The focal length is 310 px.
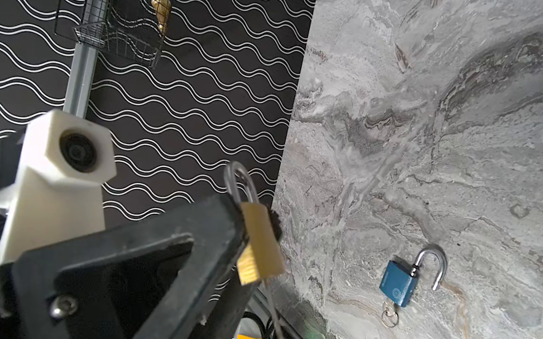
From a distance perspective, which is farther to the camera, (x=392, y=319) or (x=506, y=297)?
(x=392, y=319)

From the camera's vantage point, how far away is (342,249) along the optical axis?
1.429 ft

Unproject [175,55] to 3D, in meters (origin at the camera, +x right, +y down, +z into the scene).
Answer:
(-0.186, -0.208, 0.636)

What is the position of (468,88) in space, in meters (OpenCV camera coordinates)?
(0.207, -0.079, 0.317)

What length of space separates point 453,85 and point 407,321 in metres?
0.25

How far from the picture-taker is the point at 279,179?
2.157 ft

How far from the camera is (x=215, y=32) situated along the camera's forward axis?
668 millimetres

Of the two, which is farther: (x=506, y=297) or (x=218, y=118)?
(x=218, y=118)

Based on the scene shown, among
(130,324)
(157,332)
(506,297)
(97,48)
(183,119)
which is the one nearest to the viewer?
(157,332)

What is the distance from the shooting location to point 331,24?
597 millimetres

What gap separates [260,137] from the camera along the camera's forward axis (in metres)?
0.72

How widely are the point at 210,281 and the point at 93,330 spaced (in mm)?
45

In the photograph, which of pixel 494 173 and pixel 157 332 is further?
pixel 494 173

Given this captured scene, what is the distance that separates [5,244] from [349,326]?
1.232ft

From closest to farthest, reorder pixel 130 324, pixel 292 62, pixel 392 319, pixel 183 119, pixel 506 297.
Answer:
1. pixel 130 324
2. pixel 506 297
3. pixel 392 319
4. pixel 183 119
5. pixel 292 62

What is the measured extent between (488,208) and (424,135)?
0.11 meters

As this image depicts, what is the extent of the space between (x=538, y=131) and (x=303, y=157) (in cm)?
37.7

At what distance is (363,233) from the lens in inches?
15.95

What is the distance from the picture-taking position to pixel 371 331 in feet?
1.17

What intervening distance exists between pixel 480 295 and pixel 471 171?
11.1cm

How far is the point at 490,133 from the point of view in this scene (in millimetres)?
286

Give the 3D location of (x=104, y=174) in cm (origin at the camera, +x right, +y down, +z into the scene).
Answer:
(-8.7, 0.3, 16.7)

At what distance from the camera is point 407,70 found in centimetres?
40.0
